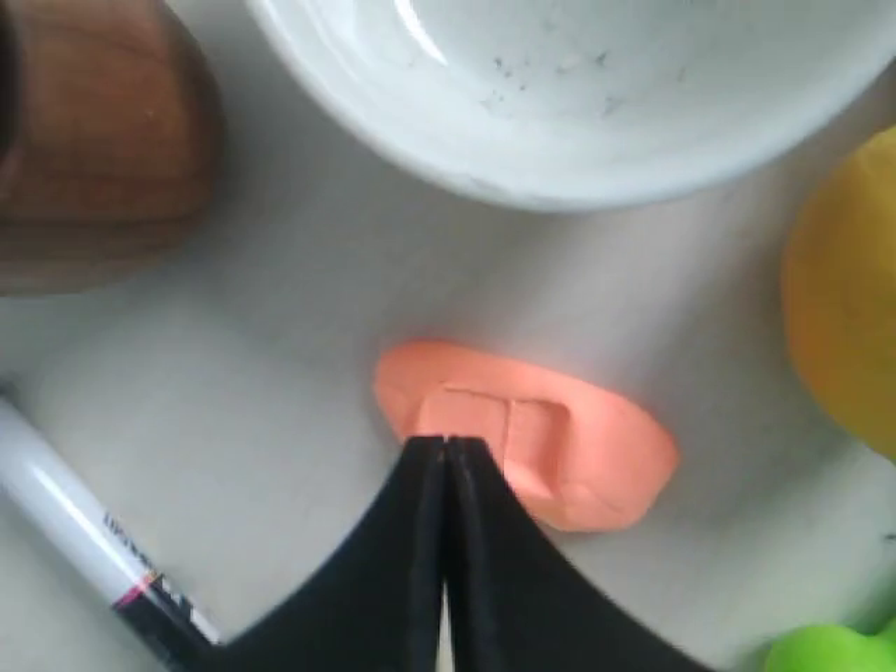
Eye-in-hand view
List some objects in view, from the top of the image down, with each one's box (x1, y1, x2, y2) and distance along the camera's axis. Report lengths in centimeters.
- white bowl: [251, 0, 896, 210], 16.0 cm
- brown wooden cup: [0, 0, 224, 294], 11.6 cm
- yellow object: [783, 129, 896, 459], 13.4 cm
- orange plastic object: [375, 342, 679, 531], 16.9 cm
- white marker: [0, 399, 220, 671], 18.1 cm

